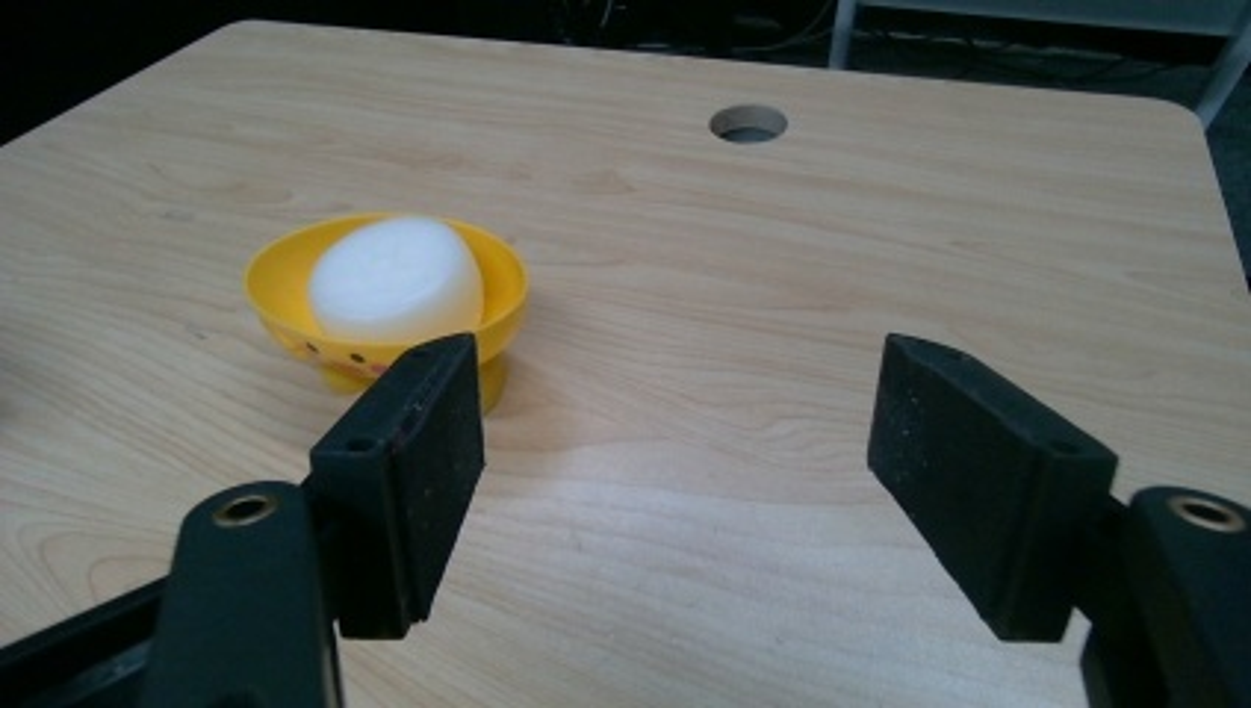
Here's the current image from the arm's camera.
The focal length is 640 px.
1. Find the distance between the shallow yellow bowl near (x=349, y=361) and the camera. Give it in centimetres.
24.0
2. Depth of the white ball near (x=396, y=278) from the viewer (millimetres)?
241
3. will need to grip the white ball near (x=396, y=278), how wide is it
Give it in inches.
2.5
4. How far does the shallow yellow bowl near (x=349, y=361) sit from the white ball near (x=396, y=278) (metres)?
0.036
